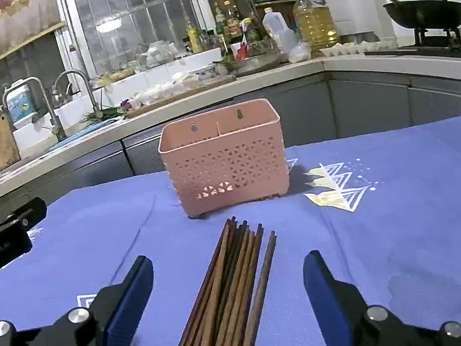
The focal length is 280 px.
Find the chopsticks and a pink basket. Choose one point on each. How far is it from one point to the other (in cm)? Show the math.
Chopsticks: pixel (221, 330), depth: about 22.1 cm
Pink basket: pixel (226, 160), depth: about 36.7 cm
Gap across the image: about 15.9 cm
Depth gap = 36.7 - 22.1 = 14.6 cm
Distance = sqrt(gap across the image^2 + depth gap^2) = sqrt(15.9^2 + 14.6^2) = 21.6 cm
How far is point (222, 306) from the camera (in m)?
0.247
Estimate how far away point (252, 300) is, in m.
0.248
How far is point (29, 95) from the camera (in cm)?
111.8
